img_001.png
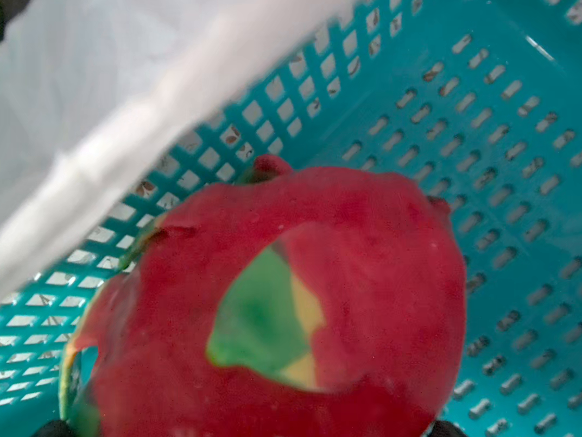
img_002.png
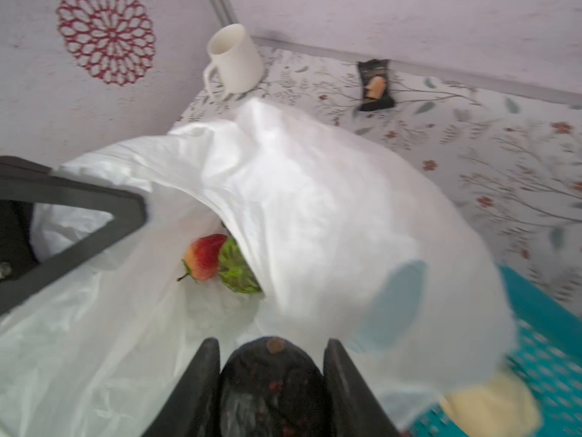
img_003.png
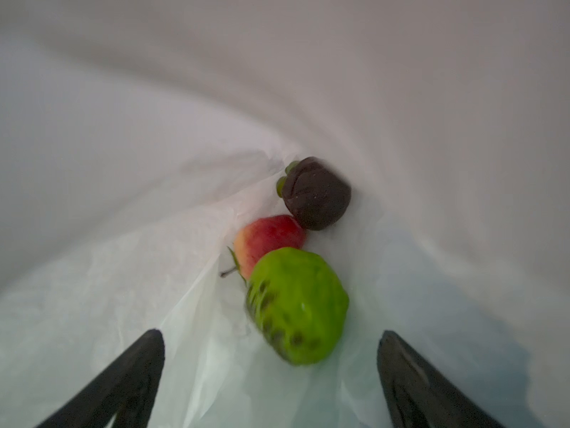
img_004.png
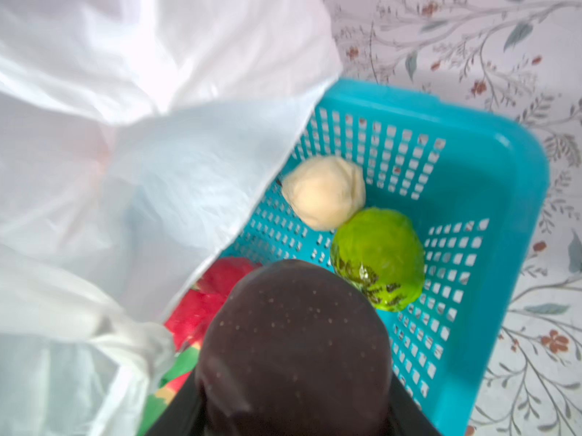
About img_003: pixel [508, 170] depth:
8.1 inches
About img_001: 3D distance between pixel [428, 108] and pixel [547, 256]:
2.9 inches
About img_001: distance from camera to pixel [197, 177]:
5.3 inches
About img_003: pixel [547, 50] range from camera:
8.3 inches
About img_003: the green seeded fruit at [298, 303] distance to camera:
5.6 inches
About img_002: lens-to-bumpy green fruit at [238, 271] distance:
12.1 inches
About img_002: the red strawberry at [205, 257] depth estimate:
13.6 inches
